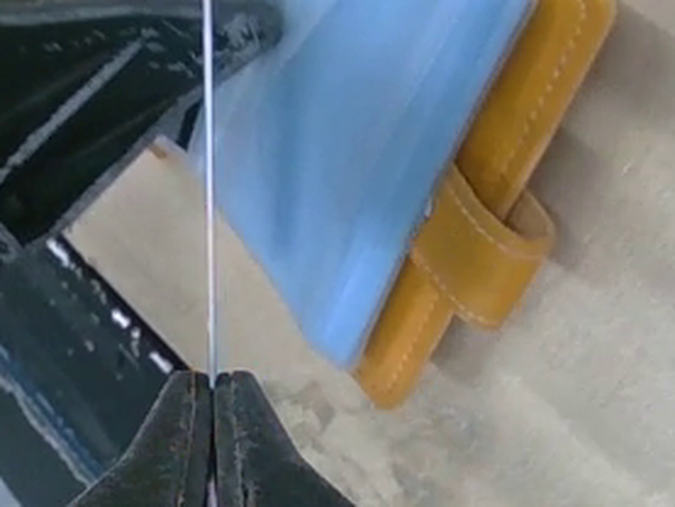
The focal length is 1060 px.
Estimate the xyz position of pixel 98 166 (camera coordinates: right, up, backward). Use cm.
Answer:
(-5.4, 1.9, -23.4)

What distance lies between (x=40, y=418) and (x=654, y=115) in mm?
241

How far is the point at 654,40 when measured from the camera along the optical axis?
19.8 cm

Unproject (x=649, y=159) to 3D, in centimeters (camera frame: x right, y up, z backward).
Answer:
(5.7, 1.7, -20.4)

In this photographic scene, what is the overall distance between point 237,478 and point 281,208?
0.14 m

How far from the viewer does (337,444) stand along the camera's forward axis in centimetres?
27.7

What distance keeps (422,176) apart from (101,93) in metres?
0.07

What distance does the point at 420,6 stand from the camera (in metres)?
0.20

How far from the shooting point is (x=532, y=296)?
0.23 m

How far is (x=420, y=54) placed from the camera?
0.20 metres

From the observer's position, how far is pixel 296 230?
23.5cm

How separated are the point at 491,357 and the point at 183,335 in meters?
0.11

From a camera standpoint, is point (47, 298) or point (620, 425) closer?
point (620, 425)

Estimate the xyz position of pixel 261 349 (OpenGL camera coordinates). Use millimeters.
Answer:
(-21, -26, -288)

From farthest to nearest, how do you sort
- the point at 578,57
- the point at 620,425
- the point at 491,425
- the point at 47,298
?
1. the point at 47,298
2. the point at 491,425
3. the point at 620,425
4. the point at 578,57

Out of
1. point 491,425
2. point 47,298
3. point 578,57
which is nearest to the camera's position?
point 578,57

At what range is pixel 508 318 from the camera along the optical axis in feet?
0.76

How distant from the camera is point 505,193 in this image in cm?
21.0

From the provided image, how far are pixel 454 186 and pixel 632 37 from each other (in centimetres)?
4.2

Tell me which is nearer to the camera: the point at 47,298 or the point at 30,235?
the point at 30,235

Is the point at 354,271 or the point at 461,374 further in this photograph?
the point at 461,374

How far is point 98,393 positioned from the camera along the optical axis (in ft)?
1.12

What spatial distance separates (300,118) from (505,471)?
92 mm
